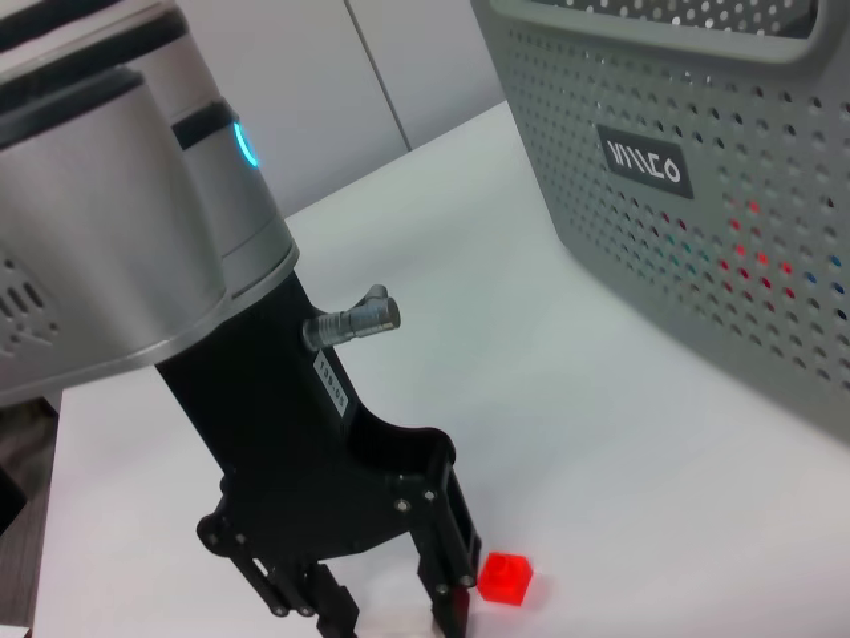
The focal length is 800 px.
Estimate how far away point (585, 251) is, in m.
0.42
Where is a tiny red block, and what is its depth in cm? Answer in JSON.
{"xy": [505, 577], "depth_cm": 29.7}
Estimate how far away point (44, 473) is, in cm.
191.8
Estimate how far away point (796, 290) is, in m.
0.26
